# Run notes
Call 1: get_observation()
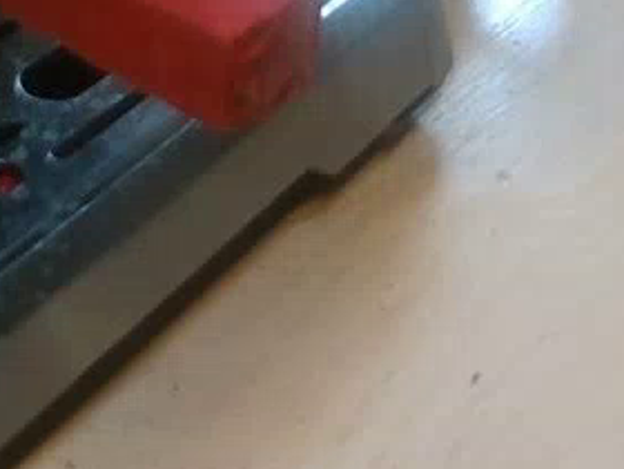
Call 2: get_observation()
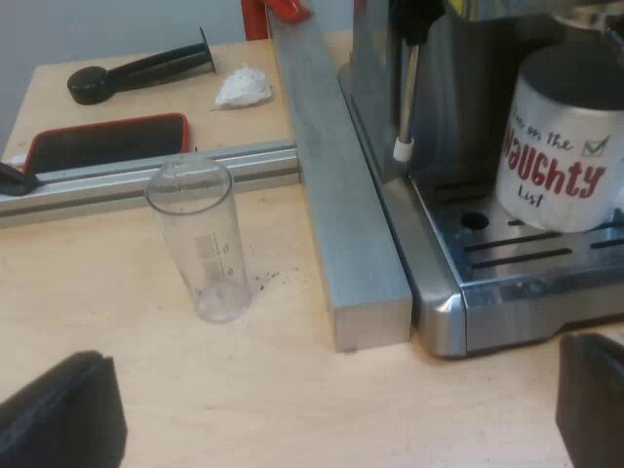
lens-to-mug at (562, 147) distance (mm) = 344
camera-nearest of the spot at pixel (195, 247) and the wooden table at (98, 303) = spot at pixel (195, 247)
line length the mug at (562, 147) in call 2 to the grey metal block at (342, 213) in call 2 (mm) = 151
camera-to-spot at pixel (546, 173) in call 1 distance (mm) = 438
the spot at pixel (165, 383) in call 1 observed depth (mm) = 374
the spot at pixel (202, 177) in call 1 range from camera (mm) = 362
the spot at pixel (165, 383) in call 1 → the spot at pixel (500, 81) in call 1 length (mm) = 171
